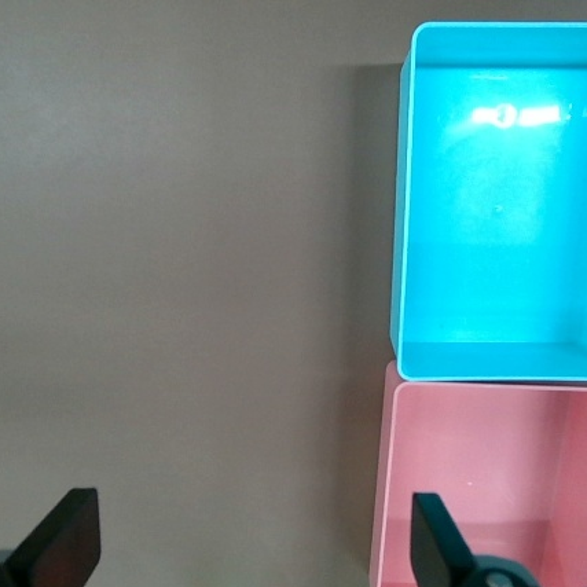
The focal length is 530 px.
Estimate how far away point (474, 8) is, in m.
0.535
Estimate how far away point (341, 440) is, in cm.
64.0
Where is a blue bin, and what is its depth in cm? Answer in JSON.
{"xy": [540, 128], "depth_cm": 56.2}
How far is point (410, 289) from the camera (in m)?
0.602
